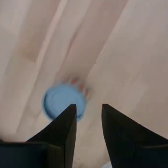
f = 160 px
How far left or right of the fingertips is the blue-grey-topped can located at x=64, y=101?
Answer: 2.4 centimeters left
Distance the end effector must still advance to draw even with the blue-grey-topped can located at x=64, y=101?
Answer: about 10.5 centimeters
